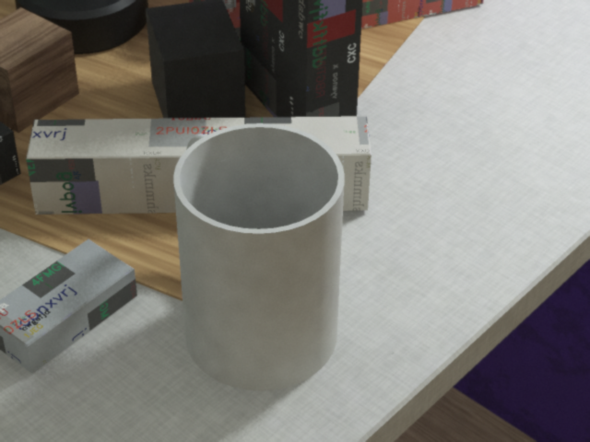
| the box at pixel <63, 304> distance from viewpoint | 67.1 centimeters |
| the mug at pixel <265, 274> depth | 60.0 centimeters |
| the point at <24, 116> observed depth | 81.1 centimeters |
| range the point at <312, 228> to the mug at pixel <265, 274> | 3.2 centimeters |
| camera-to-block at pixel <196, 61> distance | 77.8 centimeters |
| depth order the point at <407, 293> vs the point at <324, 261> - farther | the point at <407, 293> |
